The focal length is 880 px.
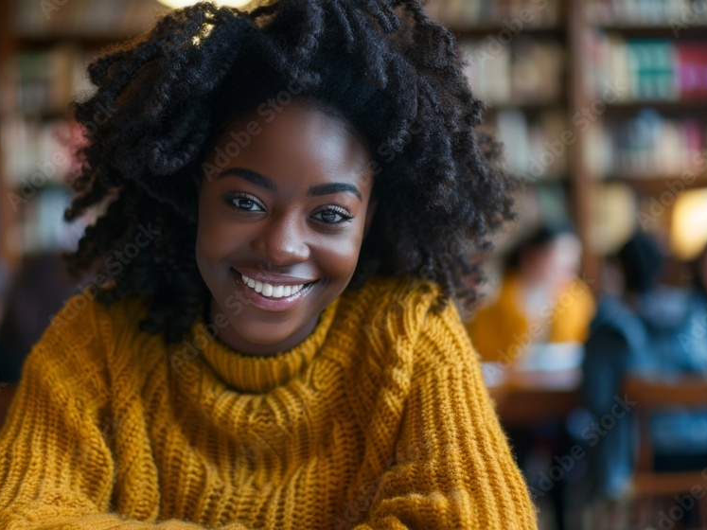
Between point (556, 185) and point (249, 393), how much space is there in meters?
4.08

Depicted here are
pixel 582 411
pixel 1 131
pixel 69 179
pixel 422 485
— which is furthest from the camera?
pixel 1 131

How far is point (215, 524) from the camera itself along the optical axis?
3.77 feet

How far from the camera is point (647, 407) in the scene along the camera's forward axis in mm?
3050

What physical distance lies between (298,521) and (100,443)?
0.29 m

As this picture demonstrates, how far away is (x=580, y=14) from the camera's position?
4.85 m

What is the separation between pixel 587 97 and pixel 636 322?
79.2 inches

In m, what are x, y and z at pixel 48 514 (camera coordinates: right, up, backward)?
(-0.38, -0.31, -1.08)

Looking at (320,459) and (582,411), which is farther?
(582,411)

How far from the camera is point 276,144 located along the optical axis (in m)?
1.09

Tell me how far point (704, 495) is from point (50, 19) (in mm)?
3993

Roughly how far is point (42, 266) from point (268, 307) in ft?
8.12

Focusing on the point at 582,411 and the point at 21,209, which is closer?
the point at 582,411

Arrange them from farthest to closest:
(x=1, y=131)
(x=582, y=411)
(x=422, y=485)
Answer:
1. (x=1, y=131)
2. (x=582, y=411)
3. (x=422, y=485)

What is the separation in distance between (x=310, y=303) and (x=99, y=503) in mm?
389

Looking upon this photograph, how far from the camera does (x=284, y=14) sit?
1.09 metres

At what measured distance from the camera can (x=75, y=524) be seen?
1.05 meters

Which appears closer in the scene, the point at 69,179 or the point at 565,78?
the point at 69,179

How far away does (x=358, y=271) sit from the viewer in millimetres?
1274

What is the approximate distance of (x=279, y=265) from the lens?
43.5 inches

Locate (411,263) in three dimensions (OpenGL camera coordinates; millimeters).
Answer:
(82, 2, -1253)

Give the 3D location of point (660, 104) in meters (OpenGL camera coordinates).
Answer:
(1.71, 0.90, -5.01)

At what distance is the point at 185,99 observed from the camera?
3.71 ft
